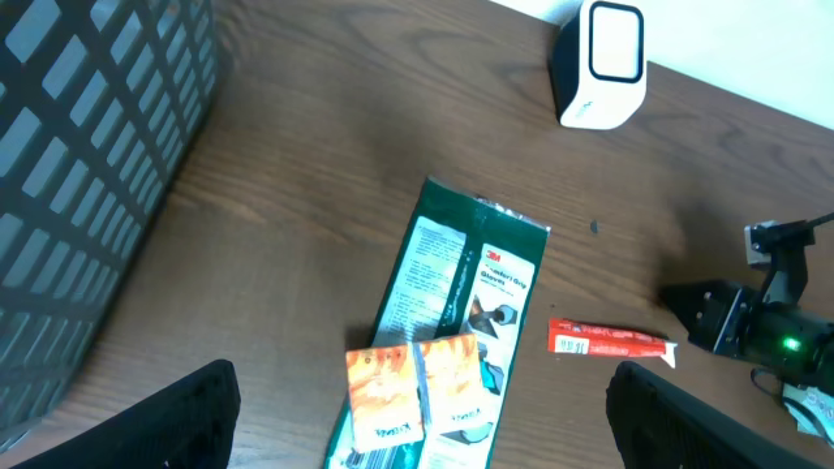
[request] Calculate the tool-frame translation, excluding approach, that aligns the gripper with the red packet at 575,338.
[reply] 15.7 cm right, 21.0 cm down
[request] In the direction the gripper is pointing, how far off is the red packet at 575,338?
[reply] 27.0 cm
